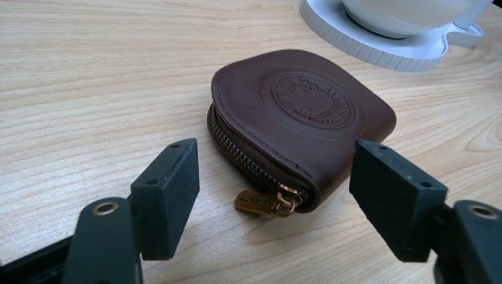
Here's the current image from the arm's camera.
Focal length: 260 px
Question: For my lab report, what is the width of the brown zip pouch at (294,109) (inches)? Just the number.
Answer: 3.3

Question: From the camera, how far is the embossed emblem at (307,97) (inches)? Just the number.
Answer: 5.7

